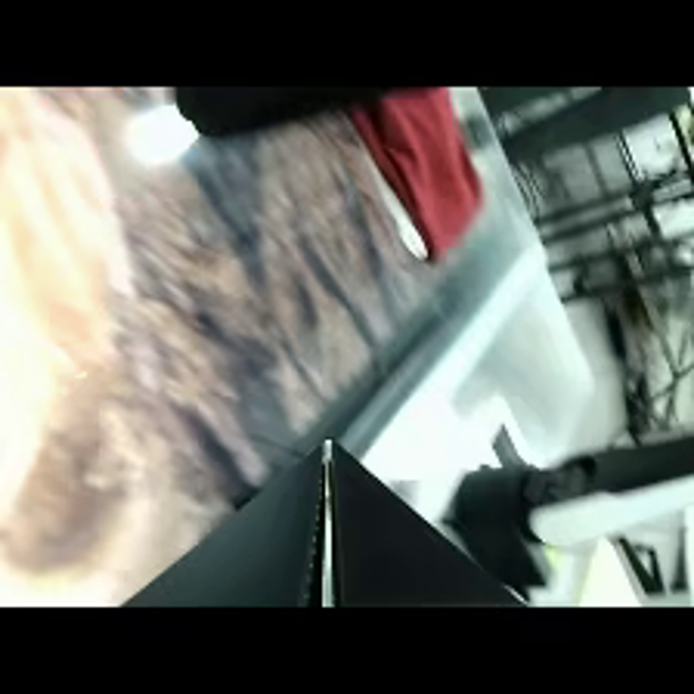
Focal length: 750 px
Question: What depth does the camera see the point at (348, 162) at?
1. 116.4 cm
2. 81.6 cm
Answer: 2

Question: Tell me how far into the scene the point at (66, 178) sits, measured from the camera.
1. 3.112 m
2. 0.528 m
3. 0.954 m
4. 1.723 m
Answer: 2

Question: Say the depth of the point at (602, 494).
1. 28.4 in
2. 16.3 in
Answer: 1

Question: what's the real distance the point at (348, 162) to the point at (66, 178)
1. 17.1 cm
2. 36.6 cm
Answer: 2

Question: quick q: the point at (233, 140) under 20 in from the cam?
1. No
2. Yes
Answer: 1

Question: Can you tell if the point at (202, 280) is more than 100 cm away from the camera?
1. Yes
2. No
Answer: 2

